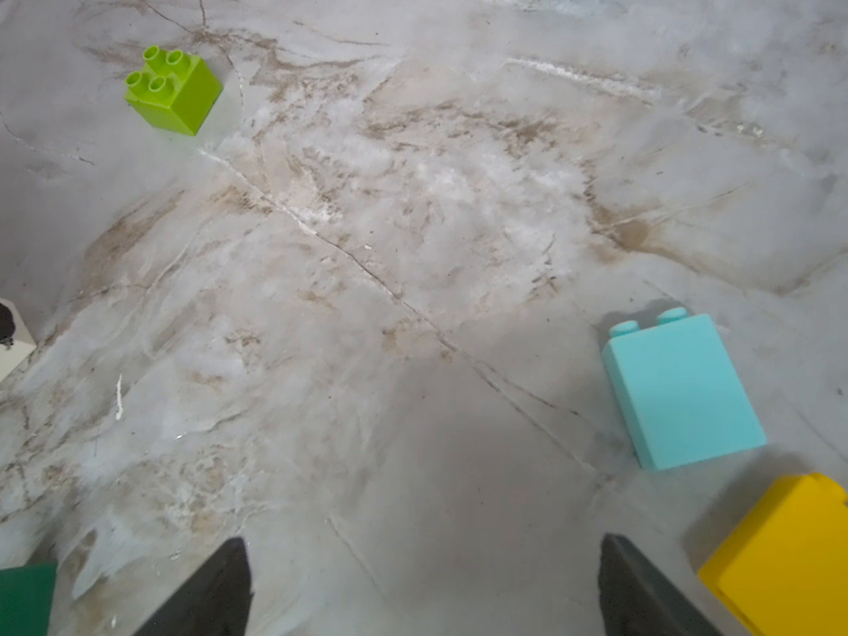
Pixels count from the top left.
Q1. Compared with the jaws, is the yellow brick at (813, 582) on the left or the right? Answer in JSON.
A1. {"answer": "right"}

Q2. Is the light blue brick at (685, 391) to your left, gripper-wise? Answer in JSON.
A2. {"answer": false}

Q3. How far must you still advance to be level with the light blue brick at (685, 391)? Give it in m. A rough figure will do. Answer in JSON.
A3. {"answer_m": 0.05}

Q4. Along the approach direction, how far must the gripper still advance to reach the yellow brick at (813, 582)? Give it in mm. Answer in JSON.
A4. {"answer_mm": 11}

